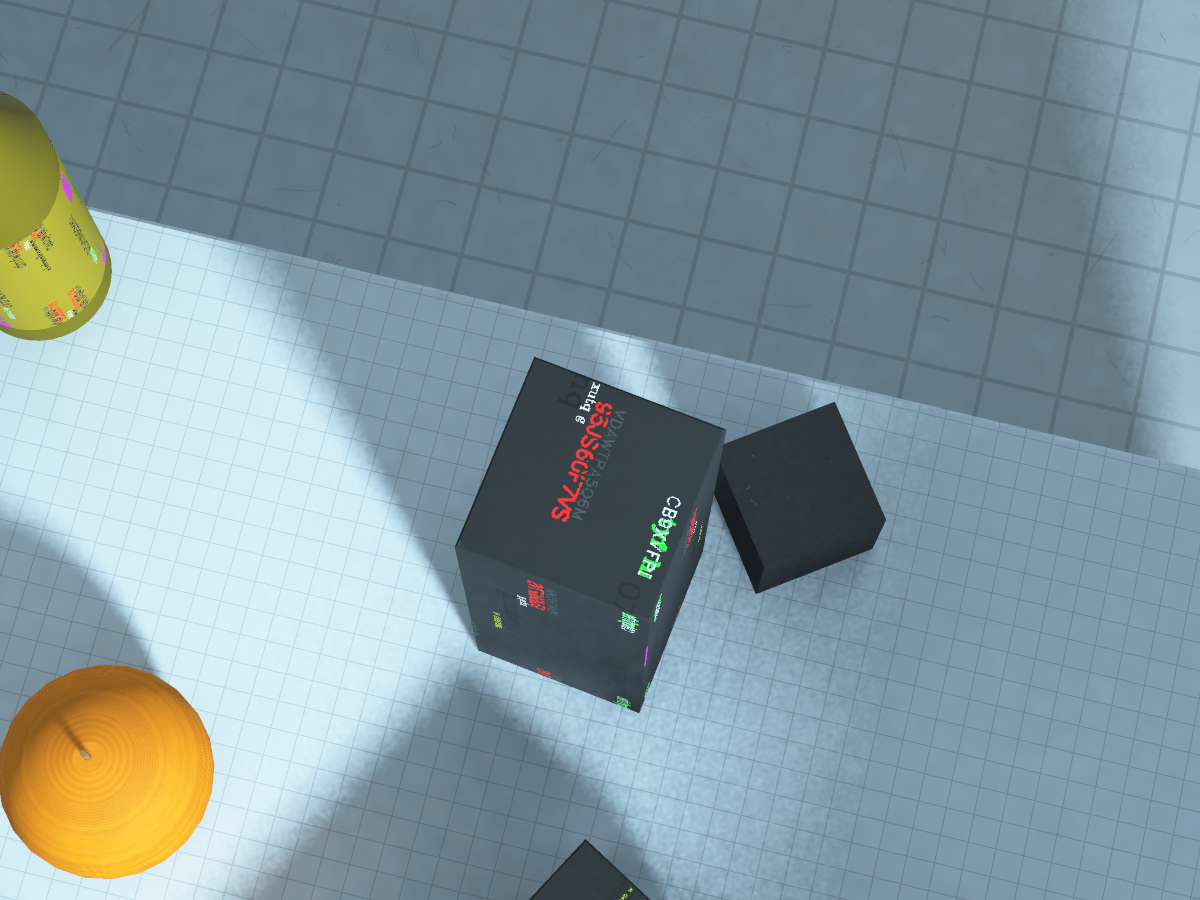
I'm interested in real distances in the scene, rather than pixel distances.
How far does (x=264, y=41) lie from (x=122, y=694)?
944 millimetres

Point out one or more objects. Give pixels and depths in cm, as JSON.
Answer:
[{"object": "box", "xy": [588, 532], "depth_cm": 87.0}]

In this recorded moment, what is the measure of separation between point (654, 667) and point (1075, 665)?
172mm

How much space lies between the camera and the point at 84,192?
5.952 ft

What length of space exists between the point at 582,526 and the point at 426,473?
0.213 meters

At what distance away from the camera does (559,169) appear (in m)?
1.820

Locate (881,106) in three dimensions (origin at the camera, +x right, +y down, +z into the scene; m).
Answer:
(0.197, -0.241, 1.833)

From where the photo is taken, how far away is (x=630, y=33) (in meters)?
1.846

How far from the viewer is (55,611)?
3.468 feet

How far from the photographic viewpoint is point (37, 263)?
1.006 metres

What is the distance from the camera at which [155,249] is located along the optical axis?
43.18 inches

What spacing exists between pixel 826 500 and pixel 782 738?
10.1cm

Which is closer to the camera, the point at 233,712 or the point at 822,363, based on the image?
the point at 233,712

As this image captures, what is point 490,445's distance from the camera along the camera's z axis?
1.076m

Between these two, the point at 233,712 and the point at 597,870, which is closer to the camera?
the point at 597,870

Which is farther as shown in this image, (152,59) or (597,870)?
(152,59)

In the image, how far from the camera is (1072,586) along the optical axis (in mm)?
1061

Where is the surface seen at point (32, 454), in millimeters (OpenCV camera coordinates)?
(-233, 2, 1074)
